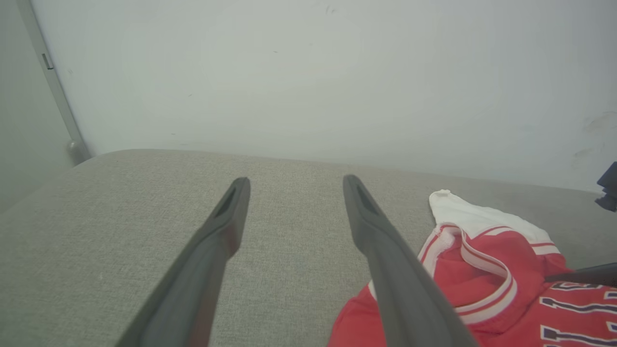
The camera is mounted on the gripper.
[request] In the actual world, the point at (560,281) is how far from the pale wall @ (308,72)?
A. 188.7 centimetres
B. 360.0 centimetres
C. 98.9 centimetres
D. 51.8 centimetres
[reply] D.
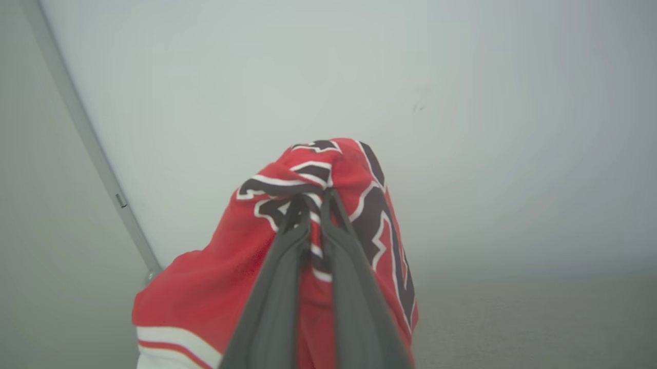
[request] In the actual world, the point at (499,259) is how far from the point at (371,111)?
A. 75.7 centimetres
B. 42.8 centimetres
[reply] B.
